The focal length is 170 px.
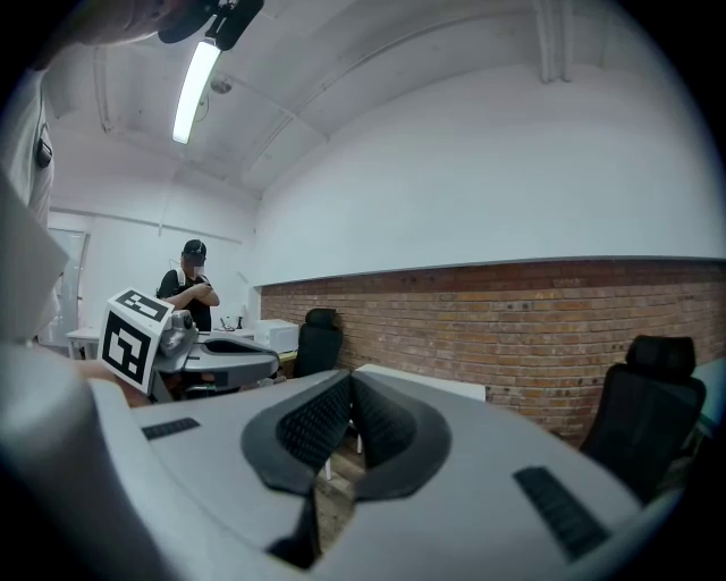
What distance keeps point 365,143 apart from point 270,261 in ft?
5.162

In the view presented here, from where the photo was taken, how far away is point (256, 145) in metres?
1.456

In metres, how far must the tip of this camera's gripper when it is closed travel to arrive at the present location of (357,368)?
1.248

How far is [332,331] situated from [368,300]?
0.356 meters

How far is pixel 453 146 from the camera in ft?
2.632

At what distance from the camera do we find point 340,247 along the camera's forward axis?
1233mm

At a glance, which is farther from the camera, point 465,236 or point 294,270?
point 294,270

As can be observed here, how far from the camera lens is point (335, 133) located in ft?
4.680

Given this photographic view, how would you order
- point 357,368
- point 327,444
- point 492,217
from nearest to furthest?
point 327,444, point 492,217, point 357,368

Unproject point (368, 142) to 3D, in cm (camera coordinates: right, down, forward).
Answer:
(5.1, -121.6, 116.9)

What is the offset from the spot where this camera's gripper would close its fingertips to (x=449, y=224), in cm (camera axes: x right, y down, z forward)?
(47.1, -39.4, 71.0)

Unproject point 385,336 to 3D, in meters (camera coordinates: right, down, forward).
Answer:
(0.157, 0.325, 1.133)

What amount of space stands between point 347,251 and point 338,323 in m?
0.588

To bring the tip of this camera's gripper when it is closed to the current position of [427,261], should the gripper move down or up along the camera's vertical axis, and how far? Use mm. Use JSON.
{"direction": "up", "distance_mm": 198}

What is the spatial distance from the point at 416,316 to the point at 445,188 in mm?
770

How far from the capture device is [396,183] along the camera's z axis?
100.8cm

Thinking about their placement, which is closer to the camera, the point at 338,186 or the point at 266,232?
the point at 338,186

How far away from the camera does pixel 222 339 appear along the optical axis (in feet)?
0.611

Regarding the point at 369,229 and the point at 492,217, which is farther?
the point at 369,229

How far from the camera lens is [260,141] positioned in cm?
140.3

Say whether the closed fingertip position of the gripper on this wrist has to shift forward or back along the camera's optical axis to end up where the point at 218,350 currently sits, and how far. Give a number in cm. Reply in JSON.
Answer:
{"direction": "forward", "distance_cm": 7.3}

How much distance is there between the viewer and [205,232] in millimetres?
1720

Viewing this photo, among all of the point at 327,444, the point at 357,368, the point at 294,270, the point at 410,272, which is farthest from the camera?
the point at 294,270

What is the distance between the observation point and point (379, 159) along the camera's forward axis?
1.097 meters

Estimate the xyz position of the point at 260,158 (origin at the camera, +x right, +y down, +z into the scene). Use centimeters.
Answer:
(-126.7, -162.9, 164.6)

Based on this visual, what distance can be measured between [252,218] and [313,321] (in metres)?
2.034

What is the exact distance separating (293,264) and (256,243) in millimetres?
1105
